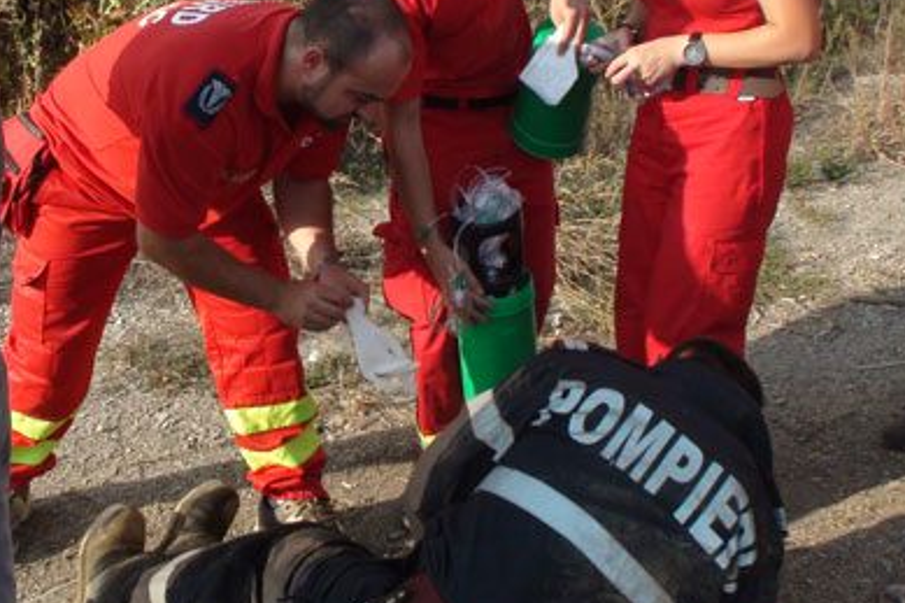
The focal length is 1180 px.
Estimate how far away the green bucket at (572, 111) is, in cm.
328.1
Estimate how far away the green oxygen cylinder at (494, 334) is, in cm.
322.5
